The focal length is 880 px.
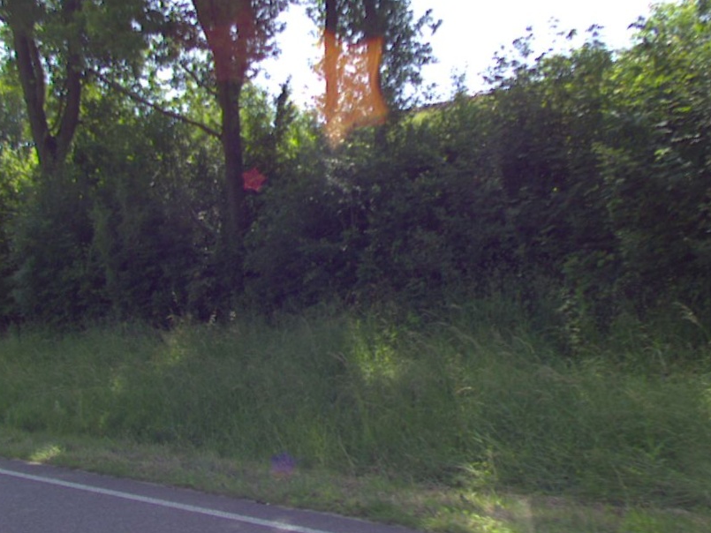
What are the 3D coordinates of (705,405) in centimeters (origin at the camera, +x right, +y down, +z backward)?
(309, 121, -821)

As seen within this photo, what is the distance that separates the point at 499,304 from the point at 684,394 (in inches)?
151

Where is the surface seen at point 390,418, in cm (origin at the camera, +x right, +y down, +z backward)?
(41, 180, -1074)

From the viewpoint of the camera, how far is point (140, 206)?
21.3m

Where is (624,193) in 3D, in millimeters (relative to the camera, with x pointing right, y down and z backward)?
(4005, -1054, -13944)

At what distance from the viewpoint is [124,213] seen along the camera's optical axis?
2102 centimetres

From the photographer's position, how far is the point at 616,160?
12.2 m

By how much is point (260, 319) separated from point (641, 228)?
5.98 m

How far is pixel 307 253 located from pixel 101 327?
240 inches

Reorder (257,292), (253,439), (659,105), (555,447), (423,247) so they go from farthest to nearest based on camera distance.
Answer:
(257,292)
(423,247)
(659,105)
(253,439)
(555,447)

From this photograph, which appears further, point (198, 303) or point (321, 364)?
point (198, 303)

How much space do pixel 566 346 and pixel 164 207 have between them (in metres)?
10.7

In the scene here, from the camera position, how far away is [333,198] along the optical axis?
1615 cm

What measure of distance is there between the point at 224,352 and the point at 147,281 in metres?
5.27

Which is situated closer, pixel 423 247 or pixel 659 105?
pixel 659 105

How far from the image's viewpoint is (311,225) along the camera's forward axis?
649 inches

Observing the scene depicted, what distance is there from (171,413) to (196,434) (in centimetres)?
117

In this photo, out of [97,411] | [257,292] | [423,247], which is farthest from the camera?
[257,292]

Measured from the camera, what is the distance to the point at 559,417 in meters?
9.37

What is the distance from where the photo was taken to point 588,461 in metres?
8.22

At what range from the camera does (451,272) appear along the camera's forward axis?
13799mm

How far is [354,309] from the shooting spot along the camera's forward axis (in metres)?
13.8

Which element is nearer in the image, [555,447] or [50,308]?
[555,447]
